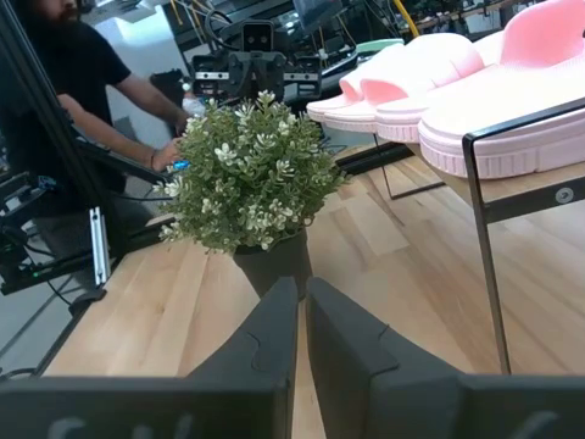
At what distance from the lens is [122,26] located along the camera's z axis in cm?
475.1

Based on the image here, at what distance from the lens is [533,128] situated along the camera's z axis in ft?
0.61

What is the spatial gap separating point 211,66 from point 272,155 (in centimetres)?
28.8

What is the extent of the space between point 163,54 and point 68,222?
15.376 feet

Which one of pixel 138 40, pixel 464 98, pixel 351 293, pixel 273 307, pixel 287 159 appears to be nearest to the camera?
pixel 273 307

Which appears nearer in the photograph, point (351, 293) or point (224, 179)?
point (224, 179)

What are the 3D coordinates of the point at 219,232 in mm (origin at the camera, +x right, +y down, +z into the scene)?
(-63, 11, 342)

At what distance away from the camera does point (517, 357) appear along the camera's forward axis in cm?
28.5

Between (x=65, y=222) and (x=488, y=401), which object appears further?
(x=65, y=222)

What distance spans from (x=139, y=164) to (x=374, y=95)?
50.5 centimetres

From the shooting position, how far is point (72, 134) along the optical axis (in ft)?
2.30

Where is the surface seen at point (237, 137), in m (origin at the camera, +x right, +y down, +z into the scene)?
(-0.050, -0.073, 0.353)

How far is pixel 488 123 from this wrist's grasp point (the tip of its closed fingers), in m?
0.14

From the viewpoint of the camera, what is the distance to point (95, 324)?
54.1cm

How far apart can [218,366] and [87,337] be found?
544 millimetres

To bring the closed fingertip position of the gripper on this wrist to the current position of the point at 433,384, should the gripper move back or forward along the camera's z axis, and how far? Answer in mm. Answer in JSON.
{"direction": "back", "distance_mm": 60}

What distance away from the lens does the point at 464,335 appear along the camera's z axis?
0.32 metres

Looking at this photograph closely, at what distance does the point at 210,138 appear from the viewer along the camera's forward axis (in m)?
0.35

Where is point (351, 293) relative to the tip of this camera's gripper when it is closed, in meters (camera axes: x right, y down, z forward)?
(0.057, 0.057, 0.307)

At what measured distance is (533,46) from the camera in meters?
0.31

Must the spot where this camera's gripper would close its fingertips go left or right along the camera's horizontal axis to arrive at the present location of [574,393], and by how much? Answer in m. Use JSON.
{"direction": "right", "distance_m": 0.022}

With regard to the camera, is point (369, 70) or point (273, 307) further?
point (369, 70)

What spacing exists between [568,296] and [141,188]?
0.70 metres

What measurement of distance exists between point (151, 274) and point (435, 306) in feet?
1.50

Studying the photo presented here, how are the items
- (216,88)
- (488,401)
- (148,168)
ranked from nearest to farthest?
(488,401)
(216,88)
(148,168)

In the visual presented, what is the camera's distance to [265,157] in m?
0.34

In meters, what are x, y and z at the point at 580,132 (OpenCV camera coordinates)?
(0.130, -0.039, 0.186)
